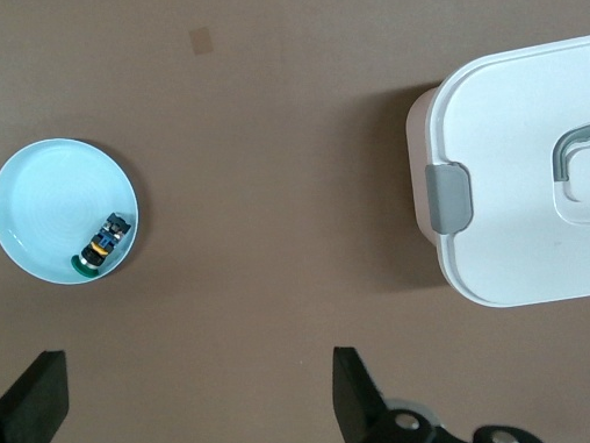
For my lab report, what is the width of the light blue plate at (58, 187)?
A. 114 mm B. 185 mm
B
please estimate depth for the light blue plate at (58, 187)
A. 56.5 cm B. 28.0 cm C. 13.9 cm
A
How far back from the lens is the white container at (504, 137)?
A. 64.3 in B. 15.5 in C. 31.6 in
B
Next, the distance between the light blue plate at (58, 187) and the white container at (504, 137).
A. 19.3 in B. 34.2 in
A
